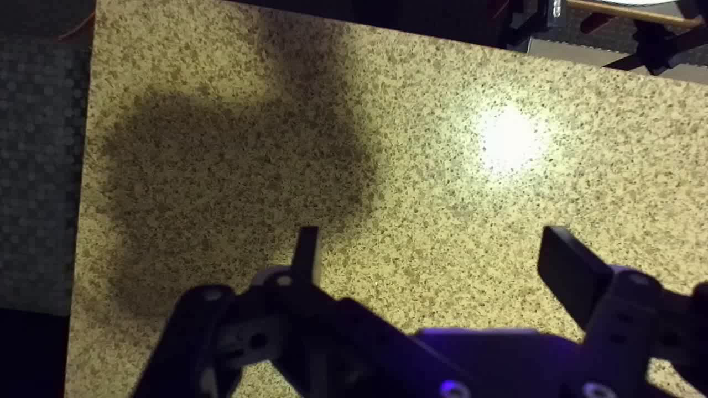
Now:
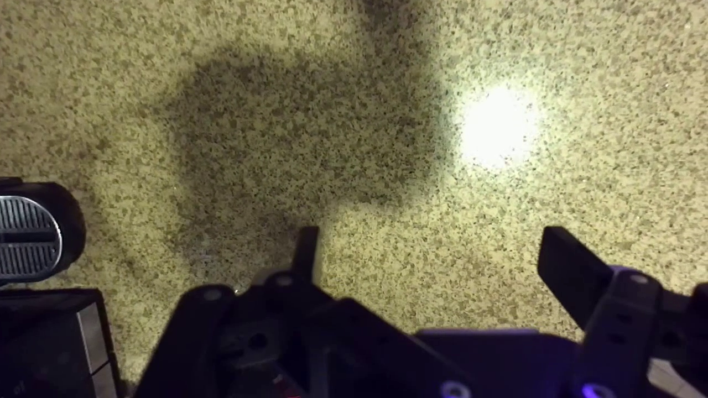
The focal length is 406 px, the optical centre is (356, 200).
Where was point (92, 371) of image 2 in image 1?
out of view
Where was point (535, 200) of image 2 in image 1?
hidden
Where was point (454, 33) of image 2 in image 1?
[540, 205]
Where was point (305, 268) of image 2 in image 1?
on the gripper
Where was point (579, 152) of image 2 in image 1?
[697, 261]
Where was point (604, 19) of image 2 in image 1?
[669, 145]
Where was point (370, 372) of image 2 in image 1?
on the gripper
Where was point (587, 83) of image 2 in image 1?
[678, 201]
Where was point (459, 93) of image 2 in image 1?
hidden
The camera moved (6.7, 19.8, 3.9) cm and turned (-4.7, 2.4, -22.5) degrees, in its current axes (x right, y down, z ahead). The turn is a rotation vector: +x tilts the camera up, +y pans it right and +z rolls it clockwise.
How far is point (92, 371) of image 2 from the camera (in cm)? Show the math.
Same point in image 1: out of view, so can't triangulate
Depth ~ 43.6 cm
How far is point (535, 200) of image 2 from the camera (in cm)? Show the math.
Same point in image 1: hidden, so can't triangulate
Depth ~ 40.7 cm
